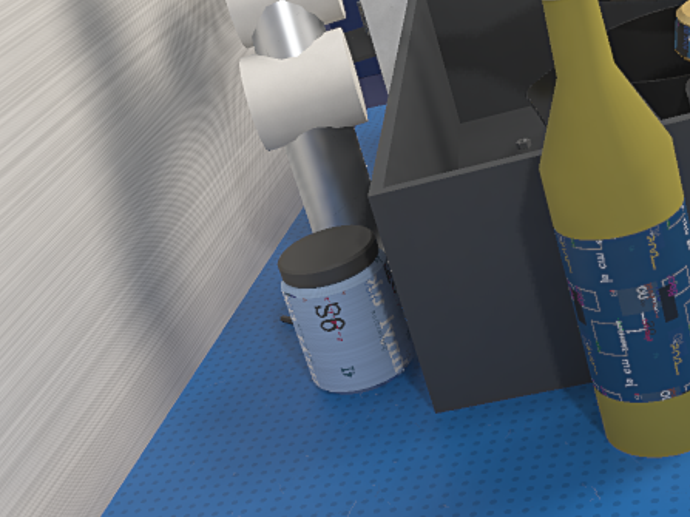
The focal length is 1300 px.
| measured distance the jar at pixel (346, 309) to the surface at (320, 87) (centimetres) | 20 |
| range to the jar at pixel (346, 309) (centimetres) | 93 |
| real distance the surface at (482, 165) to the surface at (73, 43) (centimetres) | 43 |
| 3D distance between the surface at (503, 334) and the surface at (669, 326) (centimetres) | 15 |
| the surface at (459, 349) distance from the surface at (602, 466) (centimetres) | 14 |
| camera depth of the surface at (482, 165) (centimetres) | 83 |
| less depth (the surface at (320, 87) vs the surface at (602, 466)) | surface at (602, 466) |
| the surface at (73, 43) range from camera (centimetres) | 110 |
